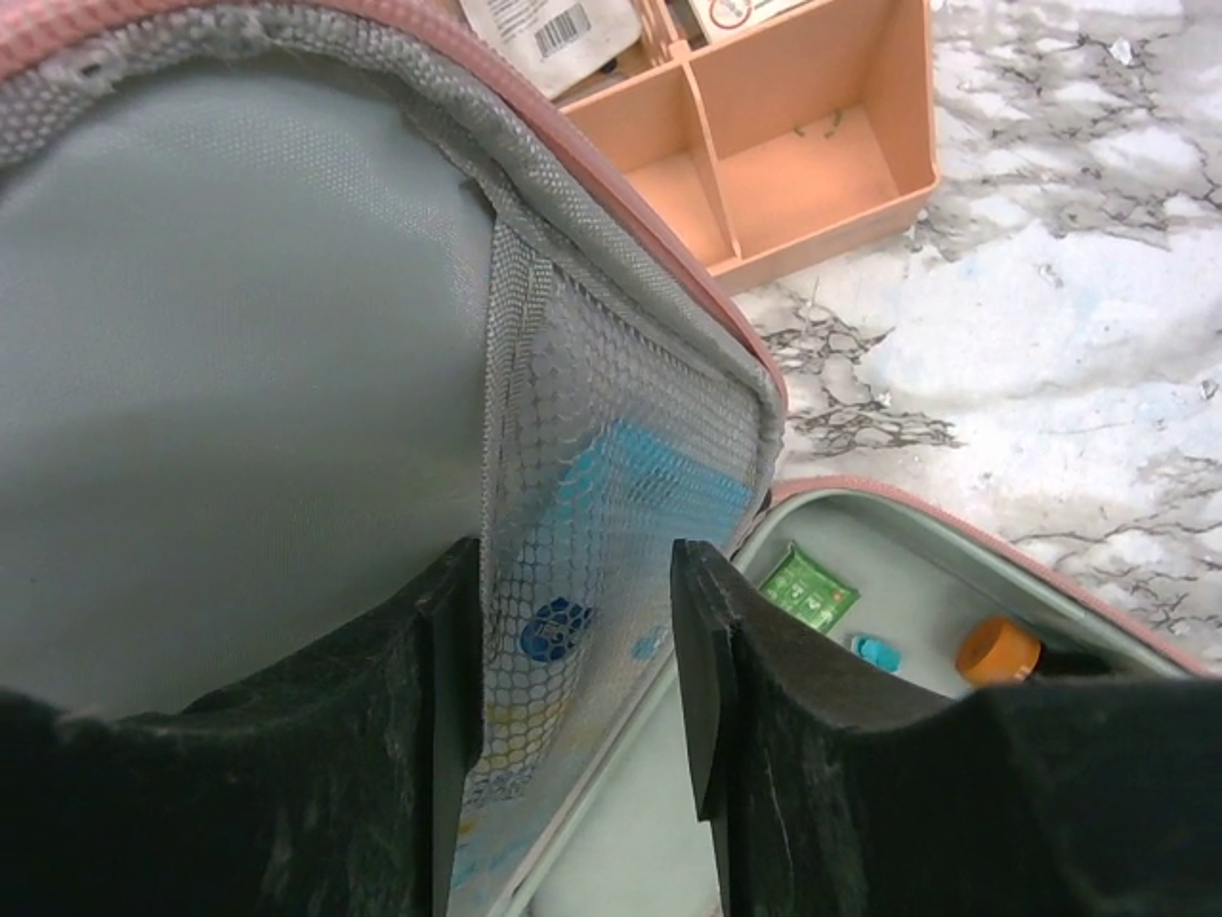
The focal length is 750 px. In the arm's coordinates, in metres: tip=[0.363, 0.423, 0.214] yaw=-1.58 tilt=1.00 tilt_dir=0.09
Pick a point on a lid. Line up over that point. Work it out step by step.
Lid: pixel (999, 650)
Where the gripper would land: (580, 554)
Offset right in the image: about 0.128 m
Offset up in the image: about -0.039 m
Image right, in the arm's axes = (cos(yaw), sin(yaw)) = (cos(-1.58), sin(-1.58)) = (-0.009, -1.000)
Image up, in the arm's axes = (-sin(yaw), cos(yaw)) = (1.000, -0.009)
Move = offset right * image right + offset up * image up = 0.128 * (-0.009, -1.000) + (-0.039) * (1.000, -0.009) = (-0.040, -0.128) m
New position = tip + move = (0.363, 0.423) + (-0.040, -0.128) = (0.323, 0.295) m
Length of the move = sqrt((-0.040)^2 + (-0.128)^2) = 0.134 m
Lined up to begin with (within 0.02 m)? 0.134 >= 0.02, so no
